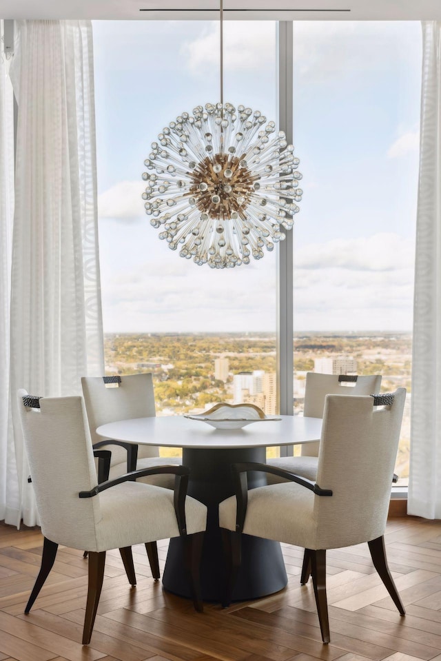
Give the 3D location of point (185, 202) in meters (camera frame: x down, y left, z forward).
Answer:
(-0.63, 0.17, 3.37)

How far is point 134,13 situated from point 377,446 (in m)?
2.96

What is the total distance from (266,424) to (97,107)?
8.13 ft

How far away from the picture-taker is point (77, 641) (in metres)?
2.57

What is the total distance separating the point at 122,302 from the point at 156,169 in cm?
151

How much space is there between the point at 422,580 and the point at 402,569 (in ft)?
0.51

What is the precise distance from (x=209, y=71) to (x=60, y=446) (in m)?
2.87

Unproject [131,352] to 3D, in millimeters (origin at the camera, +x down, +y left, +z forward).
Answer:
(145, 587, 4496)

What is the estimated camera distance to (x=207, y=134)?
9.69 feet

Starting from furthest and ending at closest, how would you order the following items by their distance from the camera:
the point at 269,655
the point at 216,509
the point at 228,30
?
the point at 228,30 → the point at 216,509 → the point at 269,655

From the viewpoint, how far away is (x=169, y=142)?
3.04 meters

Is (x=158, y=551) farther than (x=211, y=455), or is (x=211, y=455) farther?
(x=158, y=551)

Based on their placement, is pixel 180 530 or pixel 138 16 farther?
pixel 138 16

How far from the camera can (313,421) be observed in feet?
11.0

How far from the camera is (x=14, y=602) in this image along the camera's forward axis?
294 centimetres

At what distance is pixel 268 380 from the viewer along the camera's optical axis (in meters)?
4.49

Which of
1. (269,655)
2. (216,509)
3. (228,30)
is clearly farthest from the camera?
(228,30)

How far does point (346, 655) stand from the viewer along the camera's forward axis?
244 cm

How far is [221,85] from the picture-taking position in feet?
10.2

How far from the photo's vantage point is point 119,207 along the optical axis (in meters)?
4.46

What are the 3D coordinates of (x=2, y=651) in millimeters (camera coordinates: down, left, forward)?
(1159, 789, 2473)

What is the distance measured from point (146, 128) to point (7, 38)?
982 mm

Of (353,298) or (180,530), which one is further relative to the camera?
(353,298)
